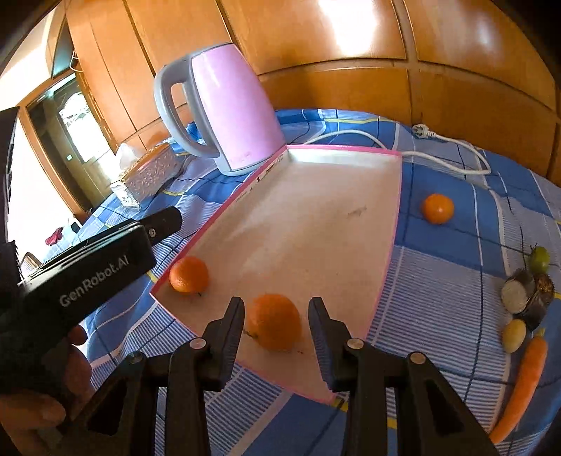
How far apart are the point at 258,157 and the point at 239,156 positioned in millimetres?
32

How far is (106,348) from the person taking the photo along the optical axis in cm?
17.8

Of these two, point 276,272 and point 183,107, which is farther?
point 183,107

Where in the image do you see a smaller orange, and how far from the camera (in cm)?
[437,209], 17.5 cm

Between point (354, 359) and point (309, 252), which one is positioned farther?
point (309, 252)

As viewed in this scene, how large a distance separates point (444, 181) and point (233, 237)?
0.289 metres

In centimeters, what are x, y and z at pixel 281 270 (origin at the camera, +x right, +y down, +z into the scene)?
(0.5, 2.4, 19.9)

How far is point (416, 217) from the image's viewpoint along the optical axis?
0.201m

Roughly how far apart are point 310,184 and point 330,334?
233 millimetres

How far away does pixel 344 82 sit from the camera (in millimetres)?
335

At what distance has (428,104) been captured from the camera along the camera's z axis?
10.76 inches

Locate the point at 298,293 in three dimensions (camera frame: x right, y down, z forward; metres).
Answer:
(0.019, 0.041, 0.179)

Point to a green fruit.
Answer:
(539, 259)

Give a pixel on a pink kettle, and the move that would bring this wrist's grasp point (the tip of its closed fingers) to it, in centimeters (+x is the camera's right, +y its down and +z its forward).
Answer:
(231, 116), offset (-7.0, -23.7, 16.1)

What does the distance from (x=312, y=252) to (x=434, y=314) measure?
126mm

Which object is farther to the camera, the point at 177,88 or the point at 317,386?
the point at 177,88

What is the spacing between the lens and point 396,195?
0.625 feet

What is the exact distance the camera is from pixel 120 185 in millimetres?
384

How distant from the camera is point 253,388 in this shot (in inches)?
5.16

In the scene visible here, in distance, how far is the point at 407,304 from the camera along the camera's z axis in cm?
14.6

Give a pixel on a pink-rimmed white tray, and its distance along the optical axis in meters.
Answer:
[298, 228], 0.231 meters

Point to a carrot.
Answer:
(526, 379)
